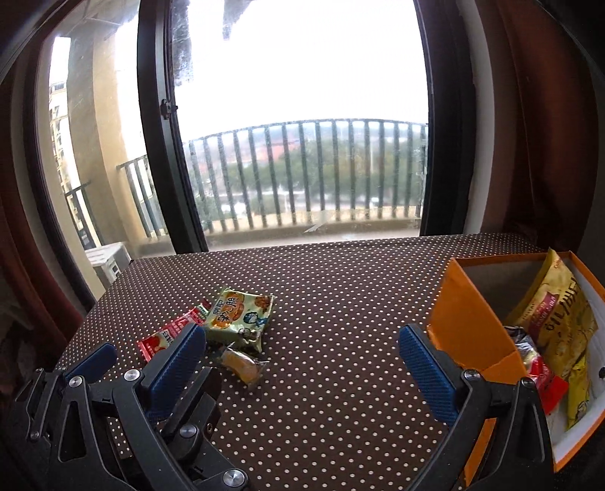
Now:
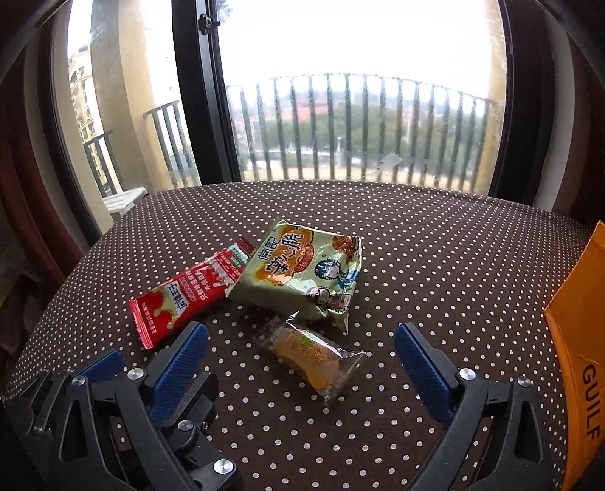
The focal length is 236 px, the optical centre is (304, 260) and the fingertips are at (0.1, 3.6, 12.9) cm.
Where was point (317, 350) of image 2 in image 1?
[243, 361]
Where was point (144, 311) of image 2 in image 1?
[148, 348]
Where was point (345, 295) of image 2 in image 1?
[257, 331]
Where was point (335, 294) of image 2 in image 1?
[254, 331]
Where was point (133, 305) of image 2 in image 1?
[140, 345]
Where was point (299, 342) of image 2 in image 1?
[234, 357]
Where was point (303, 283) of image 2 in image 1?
[236, 326]
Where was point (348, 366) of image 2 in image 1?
[261, 370]
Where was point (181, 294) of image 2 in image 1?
[170, 336]
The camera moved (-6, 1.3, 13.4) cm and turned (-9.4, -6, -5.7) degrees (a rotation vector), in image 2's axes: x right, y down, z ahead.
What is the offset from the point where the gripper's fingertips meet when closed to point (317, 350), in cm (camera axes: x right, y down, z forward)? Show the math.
Match in image 1: (243, 361)
Lens distortion: too large to triangulate
Estimated depth ~ 13.3 cm
Right of the camera ~ 0.8 cm
Down from the camera ~ 5.4 cm
From the fingertips = (right, down, depth) - fingertips = (0.8, 5.4, 13.3) - (0.1, 3.6, 12.9) = (0.7, 1.8, 0.4) cm
Between the fingers? maybe
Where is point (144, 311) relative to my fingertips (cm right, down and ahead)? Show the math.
Match in image 1: (148, 348)
Lens distortion: too large to triangulate
Estimated depth ~ 16.7 cm
Right of the camera ~ -14.0 cm
Down from the camera ~ 4.5 cm
From the fingertips = (right, down, depth) - fingertips = (-14.0, 4.5, 16.7) - (0.1, 3.6, 12.9) = (-14.1, 0.9, 3.8) cm
Between the fingers? no
